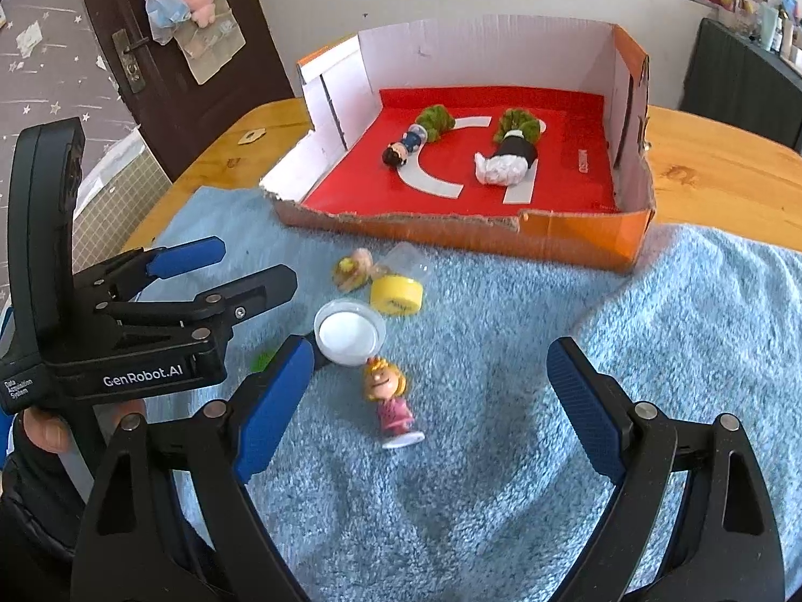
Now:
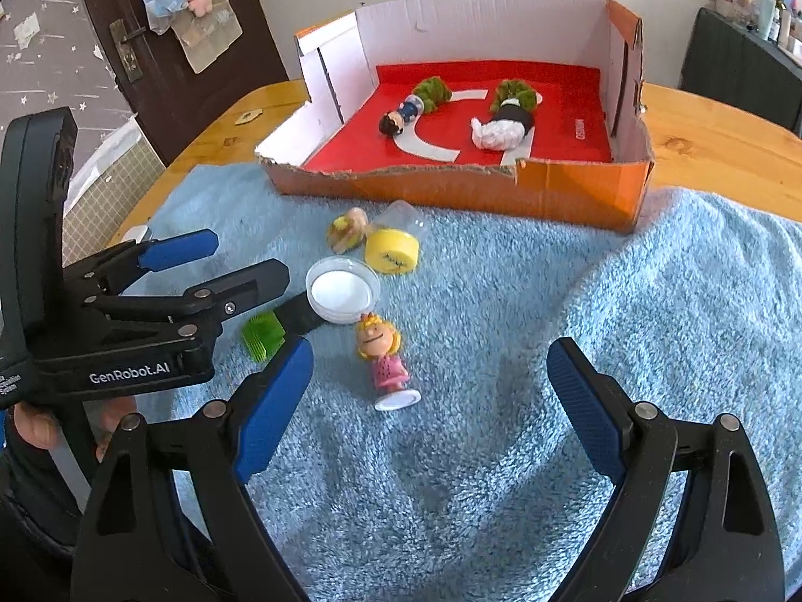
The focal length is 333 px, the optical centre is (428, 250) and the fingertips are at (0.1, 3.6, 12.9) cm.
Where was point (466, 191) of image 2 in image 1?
[469, 235]
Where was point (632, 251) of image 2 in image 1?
[629, 296]
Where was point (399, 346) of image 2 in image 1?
[404, 388]
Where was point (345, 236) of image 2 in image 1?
[350, 277]
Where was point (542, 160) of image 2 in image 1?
[545, 213]
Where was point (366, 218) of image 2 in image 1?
[371, 258]
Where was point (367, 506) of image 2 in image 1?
[375, 533]
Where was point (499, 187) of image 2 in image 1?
[502, 235]
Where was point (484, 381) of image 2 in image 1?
[483, 423]
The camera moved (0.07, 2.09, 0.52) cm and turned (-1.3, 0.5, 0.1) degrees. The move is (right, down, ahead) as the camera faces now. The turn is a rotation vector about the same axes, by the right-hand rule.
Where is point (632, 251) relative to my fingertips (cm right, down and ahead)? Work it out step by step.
Match in image 1: (629, 296)
Lens distortion: too large to triangulate
Depth ≈ 15.3 cm
Right of the camera ≈ 10.8 cm
Down from the camera ≈ 0.1 cm
Offset = (right, down, depth) - fingertips = (10.8, 0.1, 15.3) - (0.1, 3.6, 12.9) = (10.7, -3.5, 2.4) cm
Between the fingers? no
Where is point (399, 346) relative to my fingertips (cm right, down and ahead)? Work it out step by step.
Match in image 1: (404, 388)
Lens distortion: too large to triangulate
Depth ≈ 15.8 cm
Right of the camera = (x - centre x) * depth / focal length = (399 - 428) * 15.8 / 333 = -1.4 cm
Down from the camera = (y - centre y) * depth / focal length = (346 - 250) * 15.8 / 333 = 4.6 cm
Offset = (right, down, depth) - fingertips = (-1.4, 4.6, 15.8) - (0.1, 3.6, 12.9) = (-1.5, 1.0, 2.9) cm
Between the fingers? no
